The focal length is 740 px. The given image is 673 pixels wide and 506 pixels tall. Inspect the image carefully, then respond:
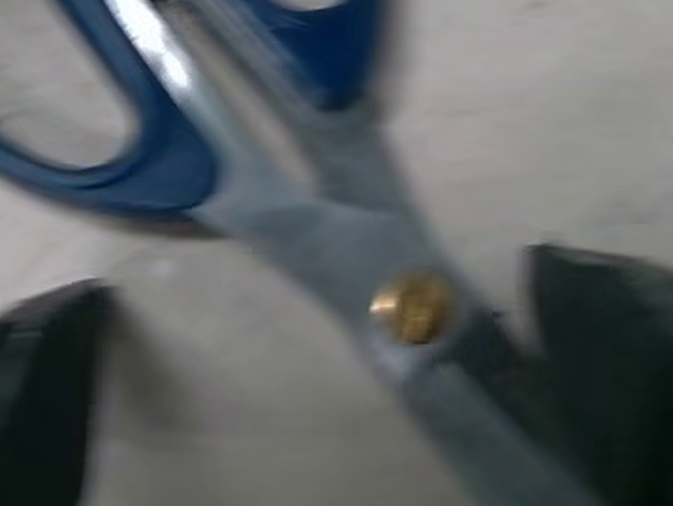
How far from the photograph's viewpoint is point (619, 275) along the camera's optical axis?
86mm

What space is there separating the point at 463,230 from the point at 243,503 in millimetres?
49

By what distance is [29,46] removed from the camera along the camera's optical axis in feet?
0.360

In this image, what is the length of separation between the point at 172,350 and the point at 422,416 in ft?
0.117

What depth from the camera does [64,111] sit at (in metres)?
0.110

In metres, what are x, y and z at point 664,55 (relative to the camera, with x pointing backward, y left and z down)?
(-0.122, -0.050, -0.031)

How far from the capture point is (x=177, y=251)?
0.352 feet

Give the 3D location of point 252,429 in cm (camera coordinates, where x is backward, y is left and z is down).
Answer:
(-10.2, 1.2, 2.4)

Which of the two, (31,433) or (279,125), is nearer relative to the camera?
(31,433)

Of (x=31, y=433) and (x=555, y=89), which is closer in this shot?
(x=31, y=433)

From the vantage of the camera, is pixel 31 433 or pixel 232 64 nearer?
pixel 31 433

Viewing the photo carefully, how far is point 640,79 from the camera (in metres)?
0.120

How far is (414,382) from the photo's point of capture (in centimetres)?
10.3

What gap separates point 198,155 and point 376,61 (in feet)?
0.105

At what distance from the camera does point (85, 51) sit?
11.3 centimetres

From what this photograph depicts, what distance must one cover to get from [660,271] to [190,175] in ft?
0.199

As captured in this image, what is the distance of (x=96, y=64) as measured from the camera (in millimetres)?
112

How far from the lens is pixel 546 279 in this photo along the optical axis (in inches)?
3.92

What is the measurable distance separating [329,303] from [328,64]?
36 mm

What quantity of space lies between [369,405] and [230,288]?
2.6 centimetres

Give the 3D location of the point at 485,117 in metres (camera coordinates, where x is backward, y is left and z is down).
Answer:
(-0.115, -0.022, -0.020)
